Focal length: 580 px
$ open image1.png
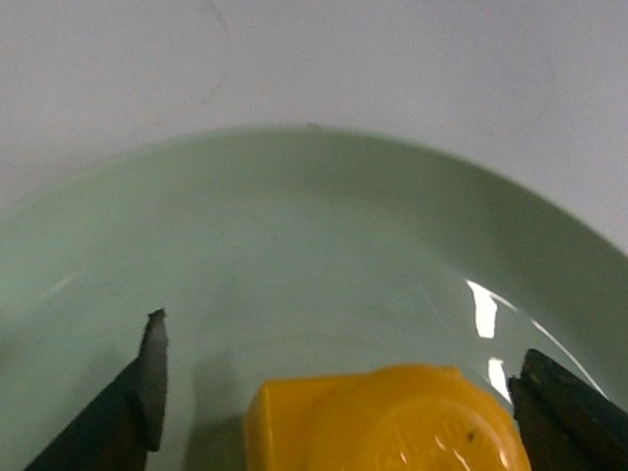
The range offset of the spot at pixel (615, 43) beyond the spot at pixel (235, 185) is 7.1 centimeters.
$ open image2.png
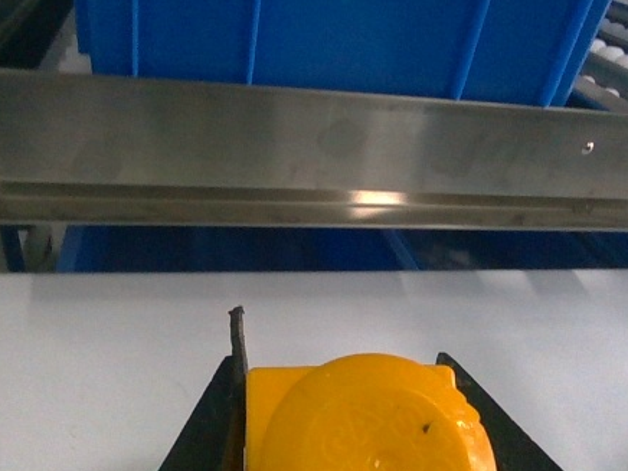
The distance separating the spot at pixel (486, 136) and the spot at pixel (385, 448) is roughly 35.7 centimeters.
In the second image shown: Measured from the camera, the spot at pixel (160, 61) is 32.9 centimeters away.
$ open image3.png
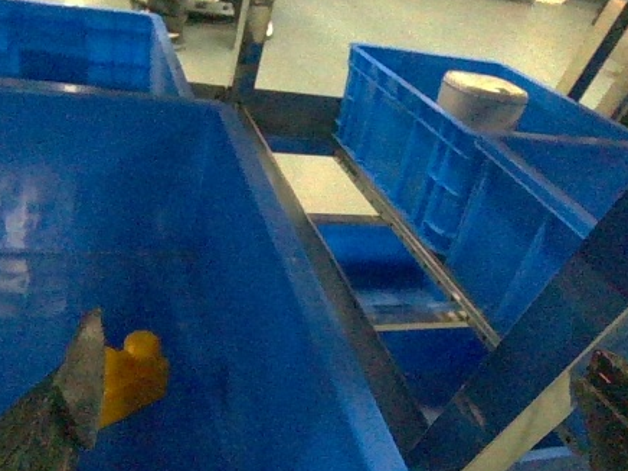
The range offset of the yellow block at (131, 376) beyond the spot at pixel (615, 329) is 15.5 centimeters.
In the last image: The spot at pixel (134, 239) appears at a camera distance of 58.5 centimeters.
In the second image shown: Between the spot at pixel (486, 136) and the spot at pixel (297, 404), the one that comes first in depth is the spot at pixel (297, 404).
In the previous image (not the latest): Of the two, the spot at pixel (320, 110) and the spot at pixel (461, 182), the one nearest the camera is the spot at pixel (320, 110).
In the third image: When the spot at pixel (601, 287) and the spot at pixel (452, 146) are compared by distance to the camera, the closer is the spot at pixel (601, 287).
